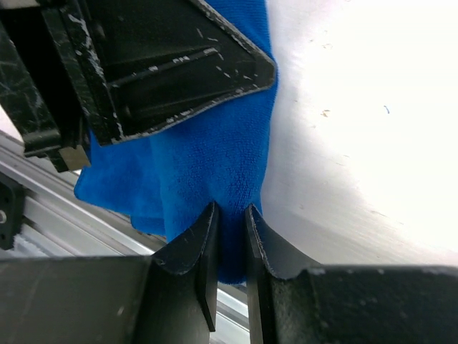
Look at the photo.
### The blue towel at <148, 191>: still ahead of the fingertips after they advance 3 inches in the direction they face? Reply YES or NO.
NO

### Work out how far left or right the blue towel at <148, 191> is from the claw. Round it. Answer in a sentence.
The off-center distance of the blue towel at <148, 191> from the gripper centerline is 2 inches to the left.

